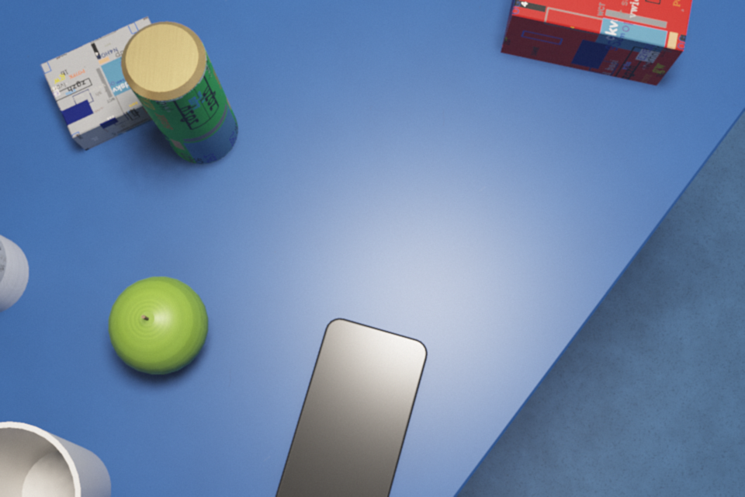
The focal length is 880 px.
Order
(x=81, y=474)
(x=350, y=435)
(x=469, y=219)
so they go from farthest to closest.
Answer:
(x=469, y=219) > (x=350, y=435) > (x=81, y=474)

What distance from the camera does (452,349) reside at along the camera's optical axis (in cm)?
63.5

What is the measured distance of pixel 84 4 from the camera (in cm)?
69.7

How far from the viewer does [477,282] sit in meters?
0.646

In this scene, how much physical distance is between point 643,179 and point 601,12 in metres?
0.129

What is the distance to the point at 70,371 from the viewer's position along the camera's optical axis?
0.634 meters

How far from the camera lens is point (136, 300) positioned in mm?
584

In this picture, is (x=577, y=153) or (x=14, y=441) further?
(x=577, y=153)

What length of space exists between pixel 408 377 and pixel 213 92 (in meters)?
0.238

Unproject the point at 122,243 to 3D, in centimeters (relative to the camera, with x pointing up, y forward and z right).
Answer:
(0.4, 65.5, -18.7)

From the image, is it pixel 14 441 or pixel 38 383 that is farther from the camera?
pixel 38 383

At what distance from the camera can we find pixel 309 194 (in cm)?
66.1

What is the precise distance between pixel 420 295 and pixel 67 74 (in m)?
0.309

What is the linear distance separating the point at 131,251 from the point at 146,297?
0.264 ft

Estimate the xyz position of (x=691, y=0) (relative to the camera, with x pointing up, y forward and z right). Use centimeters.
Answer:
(17.7, 62.4, 22.7)

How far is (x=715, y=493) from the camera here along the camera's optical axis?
1320 mm

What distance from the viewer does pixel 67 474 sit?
24.20 inches
